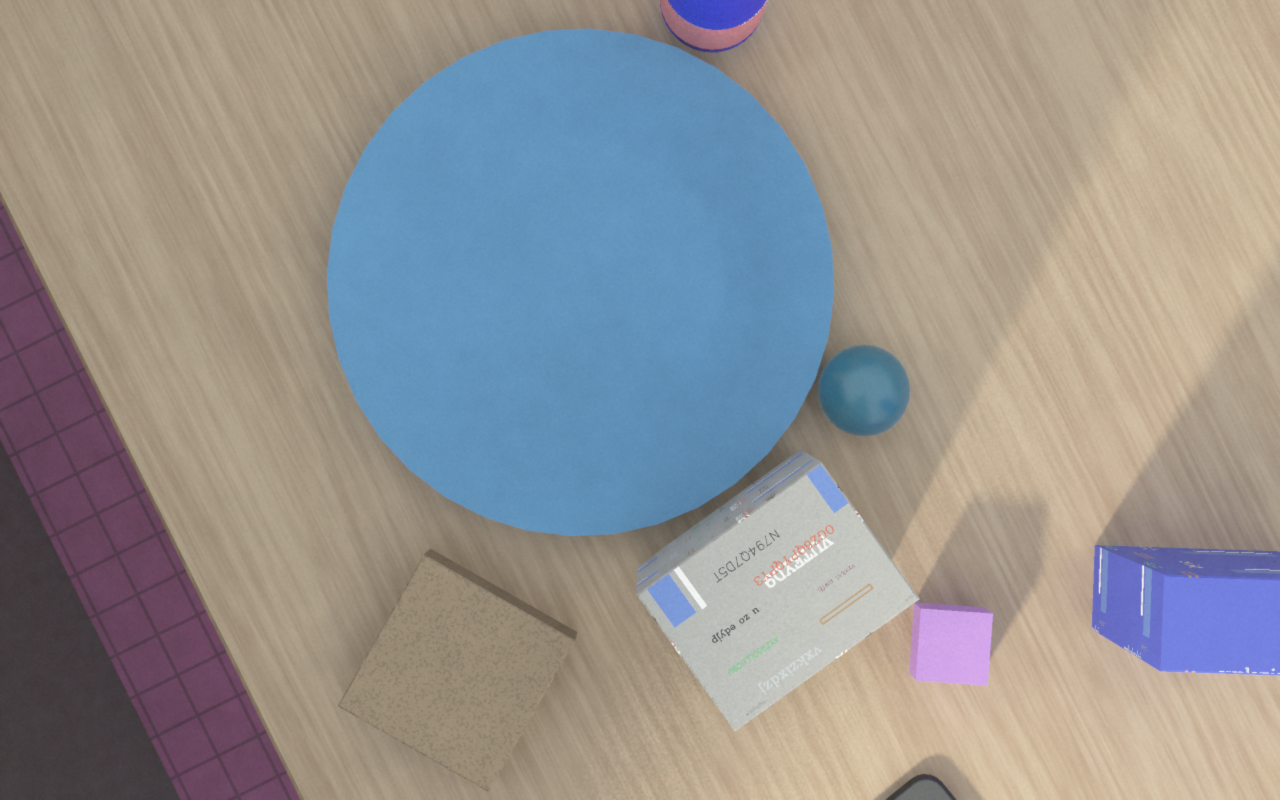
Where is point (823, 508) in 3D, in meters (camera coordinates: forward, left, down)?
(1.182, -0.076, 0.045)

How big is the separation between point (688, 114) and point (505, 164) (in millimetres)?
89

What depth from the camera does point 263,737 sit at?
208.2 cm

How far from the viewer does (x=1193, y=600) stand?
3.812 ft

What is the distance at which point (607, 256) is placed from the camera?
133.8cm

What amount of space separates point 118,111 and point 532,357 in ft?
0.74

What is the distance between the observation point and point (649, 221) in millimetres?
1338

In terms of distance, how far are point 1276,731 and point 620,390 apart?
34.9 centimetres

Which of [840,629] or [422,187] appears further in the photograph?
[422,187]

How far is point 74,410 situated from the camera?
6.820ft

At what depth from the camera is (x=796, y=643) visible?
1.18 metres

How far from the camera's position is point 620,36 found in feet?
4.32

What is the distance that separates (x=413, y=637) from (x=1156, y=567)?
0.34 m

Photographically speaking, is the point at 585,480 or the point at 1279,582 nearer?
the point at 1279,582

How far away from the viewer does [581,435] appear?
1338mm

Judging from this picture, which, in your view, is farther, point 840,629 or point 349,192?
point 349,192

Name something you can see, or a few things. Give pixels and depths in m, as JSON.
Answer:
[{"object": "block", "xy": [950, 643], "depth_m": 1.311}, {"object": "box", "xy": [772, 588], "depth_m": 1.183}]

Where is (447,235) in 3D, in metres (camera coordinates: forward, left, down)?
(1.338, 0.091, -0.077)
